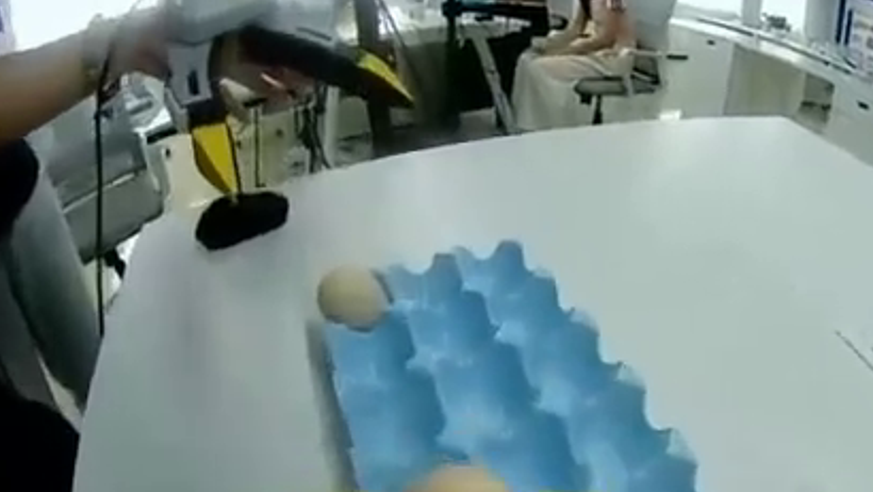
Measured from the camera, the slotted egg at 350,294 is 26 cm away.
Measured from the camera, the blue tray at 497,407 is 22 cm away.
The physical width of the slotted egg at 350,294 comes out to 4 cm.
